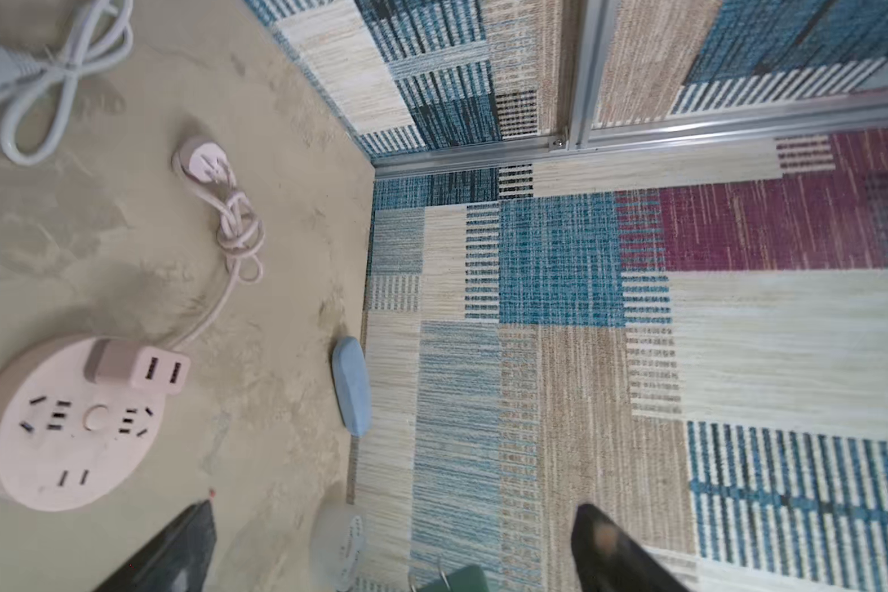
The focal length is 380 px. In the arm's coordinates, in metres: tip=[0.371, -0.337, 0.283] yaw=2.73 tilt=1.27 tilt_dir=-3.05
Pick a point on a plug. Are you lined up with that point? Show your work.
Plug: at (132, 364)
Spot straight below the gripper: left of the picture
Error right in the picture ≈ 0.087 m
Error up in the picture ≈ -0.008 m
Picture right, in the arm's axes = (cos(yaw), sin(yaw)) = (cos(2.73), sin(2.73)) = (-0.916, 0.400)
Picture up, in the arm's axes = (-sin(yaw), cos(yaw)) = (-0.400, -0.916)
Move = error right × picture right + error up × picture up = 0.087 × (-0.916, 0.400) + (-0.008) × (-0.400, -0.916) = (-0.076, 0.042) m
Goal = tip + move = (0.371, -0.337) + (-0.076, 0.042) = (0.295, -0.295) m
Length of the move = √((-0.076)² + 0.042²) = 0.087 m
Lined up (within 0.02 m)? 0.087 ≥ 0.02, so no
